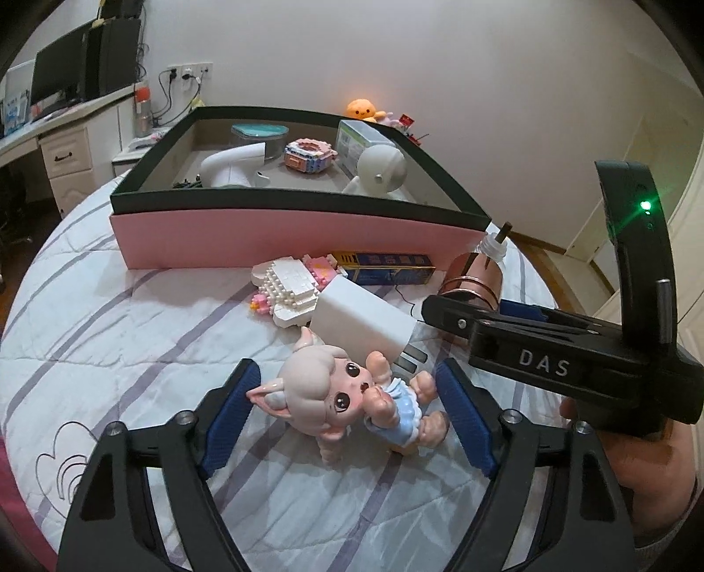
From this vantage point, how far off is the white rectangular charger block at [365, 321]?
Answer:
12.8 cm.
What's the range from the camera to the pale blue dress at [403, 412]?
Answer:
About 10.1 cm from the camera.
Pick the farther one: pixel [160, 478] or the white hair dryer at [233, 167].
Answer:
The farther one is the white hair dryer at [233, 167].
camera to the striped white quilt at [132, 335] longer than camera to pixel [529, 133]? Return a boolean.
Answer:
false
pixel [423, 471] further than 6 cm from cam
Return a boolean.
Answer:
true
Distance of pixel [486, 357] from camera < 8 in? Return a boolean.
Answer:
true
